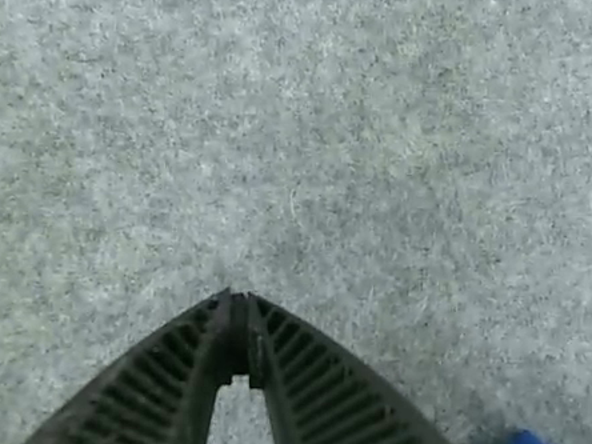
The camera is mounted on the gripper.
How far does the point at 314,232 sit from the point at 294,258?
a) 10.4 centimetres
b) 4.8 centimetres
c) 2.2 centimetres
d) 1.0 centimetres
d)
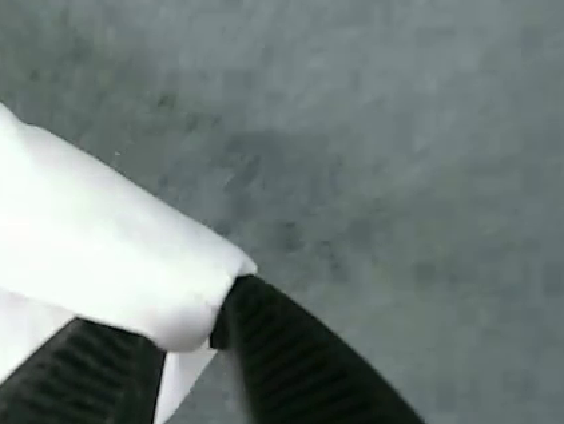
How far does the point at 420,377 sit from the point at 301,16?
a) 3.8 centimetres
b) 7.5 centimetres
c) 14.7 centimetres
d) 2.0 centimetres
c)
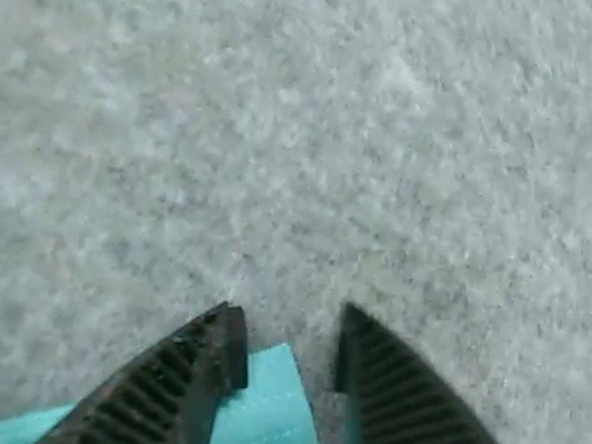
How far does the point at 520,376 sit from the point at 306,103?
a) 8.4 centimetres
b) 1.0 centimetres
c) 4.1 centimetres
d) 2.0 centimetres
a)
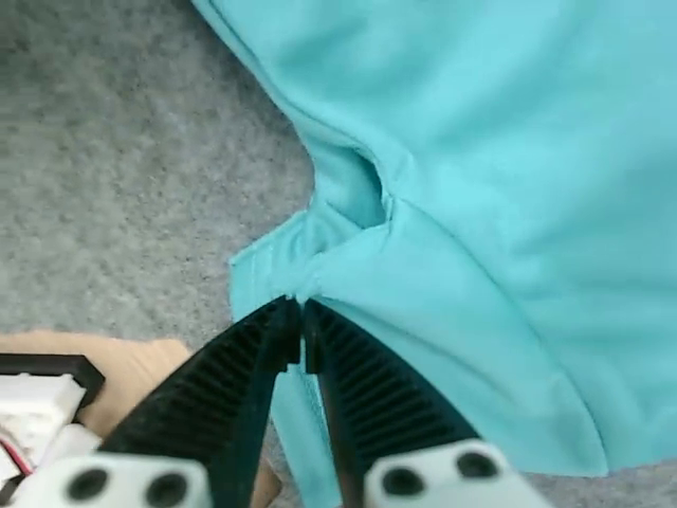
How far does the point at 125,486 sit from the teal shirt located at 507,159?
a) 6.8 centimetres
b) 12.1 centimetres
b)
